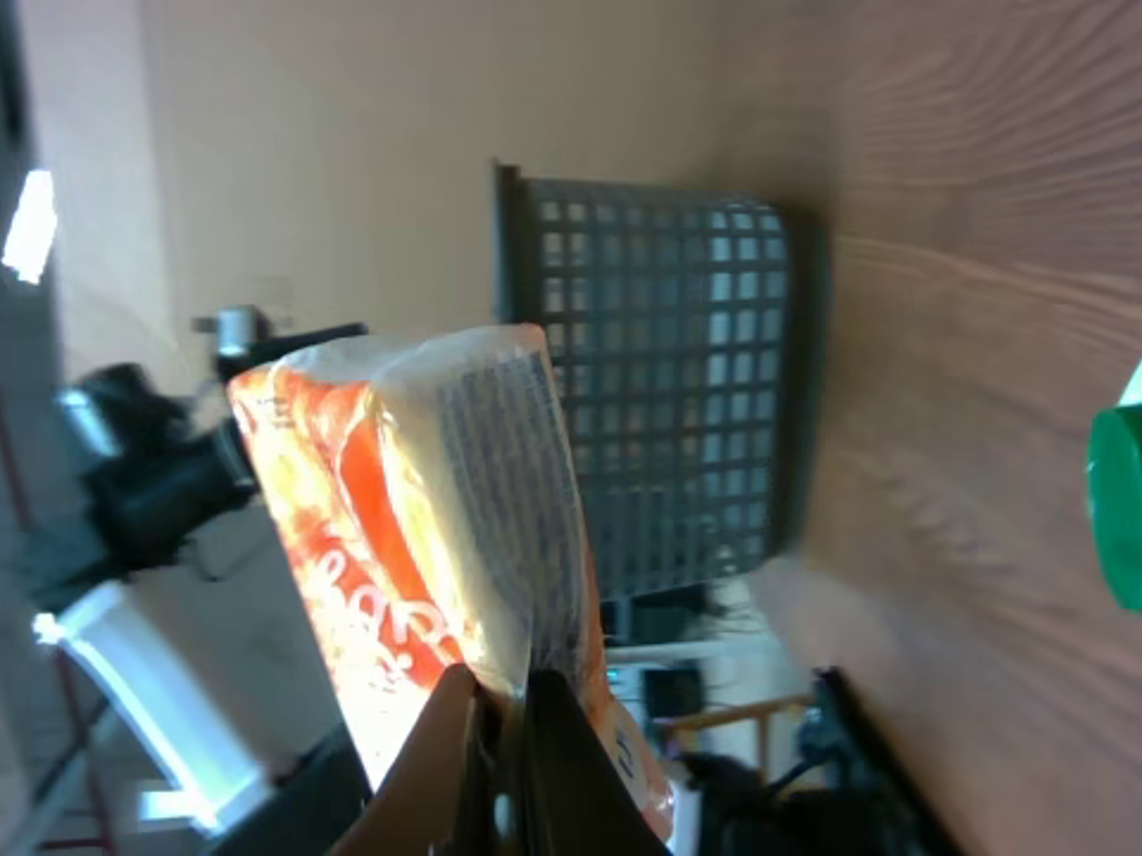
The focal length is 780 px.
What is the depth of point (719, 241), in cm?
61.9
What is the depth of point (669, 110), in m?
0.93
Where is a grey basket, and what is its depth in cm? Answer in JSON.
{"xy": [641, 265], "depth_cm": 61.1}
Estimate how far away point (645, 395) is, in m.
0.65
